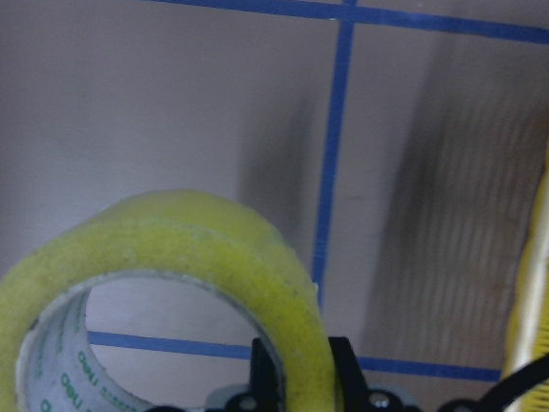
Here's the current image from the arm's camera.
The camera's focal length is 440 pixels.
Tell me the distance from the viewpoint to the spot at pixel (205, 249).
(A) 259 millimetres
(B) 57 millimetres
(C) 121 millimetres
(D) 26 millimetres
(C) 121 millimetres
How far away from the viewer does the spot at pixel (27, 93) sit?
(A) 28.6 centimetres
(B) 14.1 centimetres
(A) 28.6 centimetres
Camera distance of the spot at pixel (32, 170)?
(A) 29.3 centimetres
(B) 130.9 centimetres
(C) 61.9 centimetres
(A) 29.3 centimetres
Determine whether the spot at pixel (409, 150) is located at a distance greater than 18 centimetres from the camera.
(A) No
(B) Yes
(B) Yes
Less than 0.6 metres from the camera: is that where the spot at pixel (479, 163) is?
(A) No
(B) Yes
(B) Yes
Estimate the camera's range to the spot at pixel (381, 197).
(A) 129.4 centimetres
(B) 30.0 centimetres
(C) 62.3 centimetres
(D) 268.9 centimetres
(B) 30.0 centimetres
